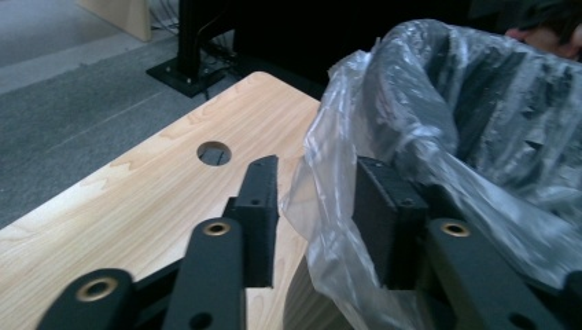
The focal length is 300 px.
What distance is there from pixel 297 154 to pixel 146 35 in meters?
1.695

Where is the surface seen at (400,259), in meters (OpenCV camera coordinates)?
(0.028, 0.024, 0.076)

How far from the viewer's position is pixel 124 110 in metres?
1.332

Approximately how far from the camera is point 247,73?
1.621 m

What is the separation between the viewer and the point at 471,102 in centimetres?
23.2

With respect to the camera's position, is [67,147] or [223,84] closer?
[67,147]

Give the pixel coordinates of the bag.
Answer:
(445,103)

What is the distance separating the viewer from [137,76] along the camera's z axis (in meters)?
1.512

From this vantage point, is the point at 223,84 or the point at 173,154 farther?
the point at 223,84

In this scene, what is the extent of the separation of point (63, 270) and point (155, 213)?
0.322 ft

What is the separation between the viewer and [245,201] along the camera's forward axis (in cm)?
7.9

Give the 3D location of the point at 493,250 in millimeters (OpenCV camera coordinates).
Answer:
(41, 18, 60)

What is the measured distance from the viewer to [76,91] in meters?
1.340

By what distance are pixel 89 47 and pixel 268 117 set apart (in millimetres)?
1570

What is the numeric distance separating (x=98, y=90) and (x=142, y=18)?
564 millimetres

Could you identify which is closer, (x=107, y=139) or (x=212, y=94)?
(x=107, y=139)

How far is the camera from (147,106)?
4.547ft

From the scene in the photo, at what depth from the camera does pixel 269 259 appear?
0.081 meters
